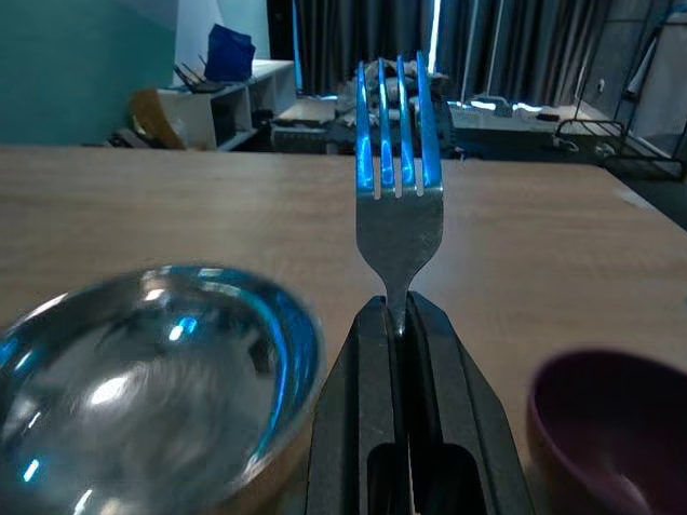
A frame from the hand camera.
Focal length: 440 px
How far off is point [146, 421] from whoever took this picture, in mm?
I'd estimate 224 millimeters.

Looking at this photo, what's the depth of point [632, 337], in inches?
It's 13.1 inches away.

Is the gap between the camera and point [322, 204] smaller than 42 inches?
Yes

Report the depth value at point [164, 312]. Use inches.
It's 9.9 inches away.

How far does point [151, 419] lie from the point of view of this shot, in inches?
That's 8.9 inches.

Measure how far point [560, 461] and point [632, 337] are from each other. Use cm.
About 20.9 centimeters.

